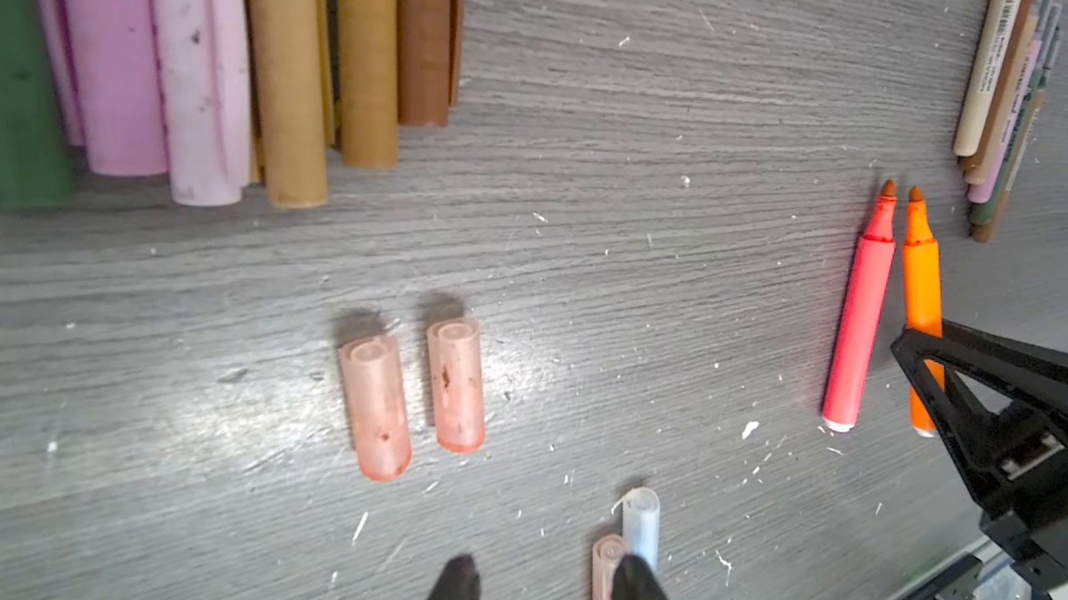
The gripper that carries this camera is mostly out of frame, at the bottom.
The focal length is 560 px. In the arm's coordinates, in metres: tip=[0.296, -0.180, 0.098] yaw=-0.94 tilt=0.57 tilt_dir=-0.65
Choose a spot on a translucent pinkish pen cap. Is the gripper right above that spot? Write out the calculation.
Translucent pinkish pen cap: pixel (369, 361)
Going straight down, the gripper lands at: (405, 409)
Gap right in the picture ≈ -0.008 m
Gap up in the picture ≈ 0.014 m
Picture right, in the arm's axes = (cos(yaw), sin(yaw)) = (cos(-0.94), sin(-0.94)) = (0.590, -0.808)
Picture up, in the arm's axes = (-sin(yaw), cos(yaw)) = (0.808, 0.590)
Move = gap right · picture right + gap up · picture up = -0.008 · (0.590, -0.808) + 0.014 · (0.808, 0.590) = (0.007, 0.015) m
Target = tip + move = (0.296, -0.180) + (0.007, 0.015) = (0.303, -0.165) m
Distance to move = √(0.007² + 0.015²) = 0.017 m
Lined up (within 0.02 m)? 0.017 < 0.02, so yes
